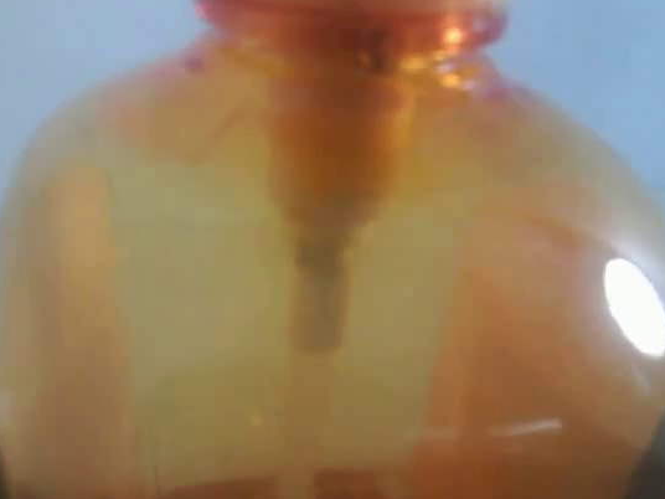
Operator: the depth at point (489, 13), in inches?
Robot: 17.8 inches
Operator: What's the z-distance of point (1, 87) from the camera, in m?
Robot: 0.393 meters
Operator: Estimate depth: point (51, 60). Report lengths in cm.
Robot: 39.1 centimeters
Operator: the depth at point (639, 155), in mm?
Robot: 558 millimeters
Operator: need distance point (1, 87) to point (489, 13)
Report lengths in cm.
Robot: 34.5 centimeters
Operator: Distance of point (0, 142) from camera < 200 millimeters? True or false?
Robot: false
